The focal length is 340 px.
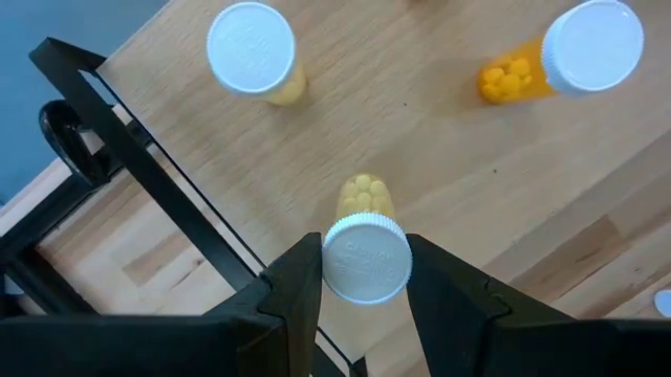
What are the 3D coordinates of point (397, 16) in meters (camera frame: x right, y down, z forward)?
(0.027, -0.080, 0.154)

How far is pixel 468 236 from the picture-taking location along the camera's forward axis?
16.9 cm

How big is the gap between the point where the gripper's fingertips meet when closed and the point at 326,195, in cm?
6.3

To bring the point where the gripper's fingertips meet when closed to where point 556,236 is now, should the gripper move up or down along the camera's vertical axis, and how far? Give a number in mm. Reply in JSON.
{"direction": "down", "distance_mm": 24}

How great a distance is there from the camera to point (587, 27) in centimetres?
9.8

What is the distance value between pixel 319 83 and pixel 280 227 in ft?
0.239

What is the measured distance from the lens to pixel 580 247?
1.056 ft

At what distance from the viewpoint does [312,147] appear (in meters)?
0.164

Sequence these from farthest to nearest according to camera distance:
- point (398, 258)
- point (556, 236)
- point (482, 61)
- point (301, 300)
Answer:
1. point (556, 236)
2. point (482, 61)
3. point (398, 258)
4. point (301, 300)

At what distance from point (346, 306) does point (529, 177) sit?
0.366ft

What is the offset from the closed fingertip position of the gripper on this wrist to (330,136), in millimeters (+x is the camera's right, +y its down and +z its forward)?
(-13, -45, 54)

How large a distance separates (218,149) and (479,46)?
13.2cm

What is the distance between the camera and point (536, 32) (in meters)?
0.153

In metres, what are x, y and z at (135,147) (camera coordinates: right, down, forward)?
(-0.080, -0.018, 0.134)

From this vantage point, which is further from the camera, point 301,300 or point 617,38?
point 617,38

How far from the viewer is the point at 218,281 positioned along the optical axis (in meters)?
0.328

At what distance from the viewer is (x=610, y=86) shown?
100 mm

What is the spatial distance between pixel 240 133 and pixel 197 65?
3.7 cm

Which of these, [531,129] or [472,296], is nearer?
[472,296]

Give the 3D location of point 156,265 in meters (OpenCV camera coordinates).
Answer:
(-0.175, 0.072, 0.326)

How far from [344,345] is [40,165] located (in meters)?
0.342

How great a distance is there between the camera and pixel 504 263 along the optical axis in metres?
0.324

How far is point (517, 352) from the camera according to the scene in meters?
0.053

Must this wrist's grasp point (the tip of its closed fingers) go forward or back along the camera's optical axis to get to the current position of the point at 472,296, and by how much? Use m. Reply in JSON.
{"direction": "back", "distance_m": 0.043}

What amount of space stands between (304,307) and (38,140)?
0.388 metres

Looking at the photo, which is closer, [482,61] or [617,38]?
[617,38]

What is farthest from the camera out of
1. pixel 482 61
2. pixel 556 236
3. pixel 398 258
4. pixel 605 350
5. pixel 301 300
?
pixel 556 236
